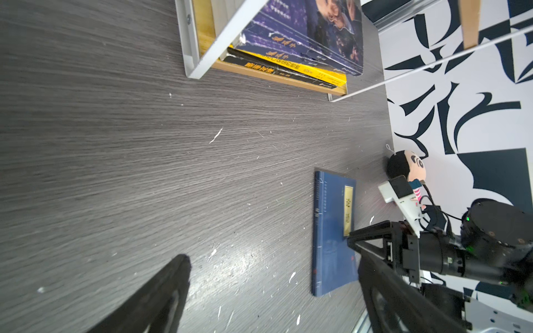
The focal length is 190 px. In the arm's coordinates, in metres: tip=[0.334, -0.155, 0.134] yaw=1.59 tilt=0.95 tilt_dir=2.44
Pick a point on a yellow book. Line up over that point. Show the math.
Yellow book: pixel (334, 78)
Spot straight below the gripper: (189, 234)
Gap right in the image ≈ 0.166 m
Gap up in the image ≈ 0.193 m
Image right, in the arm's axes = (cos(yaw), sin(yaw)) = (cos(1.59), sin(1.59)) = (-0.019, 1.000)
Image up, in the arm's axes = (-sin(yaw), cos(yaw)) = (-1.000, -0.019)
Move = gap right * image right + gap up * image up = 0.166 * (-0.019, 1.000) + 0.193 * (-1.000, -0.019) = (-0.196, 0.162) m
Target = tip + move = (0.334, -0.155) + (-0.196, 0.162) = (0.138, 0.007) m
Distance to move = sqrt((-0.196)^2 + 0.162^2) = 0.254 m
Lined up before the move (within 0.02 m)? 0.254 >= 0.02, so no
